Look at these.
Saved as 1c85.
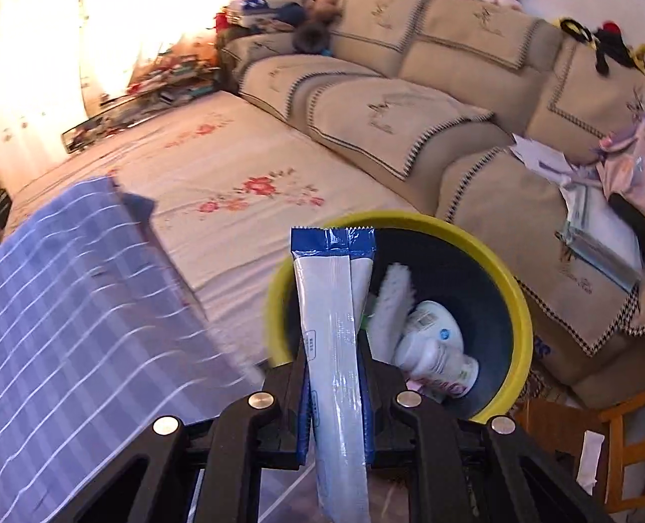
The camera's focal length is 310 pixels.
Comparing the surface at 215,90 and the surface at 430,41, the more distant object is the surface at 215,90.
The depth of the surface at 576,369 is 64.8 centimetres.
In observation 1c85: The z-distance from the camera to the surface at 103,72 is 159.1 centimetres.
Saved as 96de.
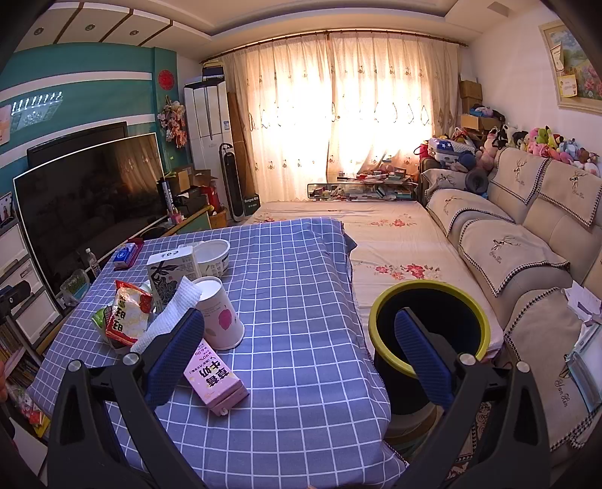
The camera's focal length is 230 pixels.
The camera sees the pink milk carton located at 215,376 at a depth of 20.7 centimetres.
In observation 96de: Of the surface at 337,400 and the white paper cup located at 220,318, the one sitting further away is the white paper cup located at 220,318.
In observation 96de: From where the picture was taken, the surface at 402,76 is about 199.1 centimetres away.
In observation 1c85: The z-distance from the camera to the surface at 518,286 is 25.1 centimetres.
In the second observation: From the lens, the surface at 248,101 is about 251.0 centimetres away.
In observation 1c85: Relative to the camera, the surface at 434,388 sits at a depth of 27.9 centimetres.
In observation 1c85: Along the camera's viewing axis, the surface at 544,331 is 72.4 centimetres out.
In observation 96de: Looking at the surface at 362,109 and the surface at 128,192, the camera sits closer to the surface at 128,192.
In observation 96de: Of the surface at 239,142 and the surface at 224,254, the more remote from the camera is the surface at 239,142.
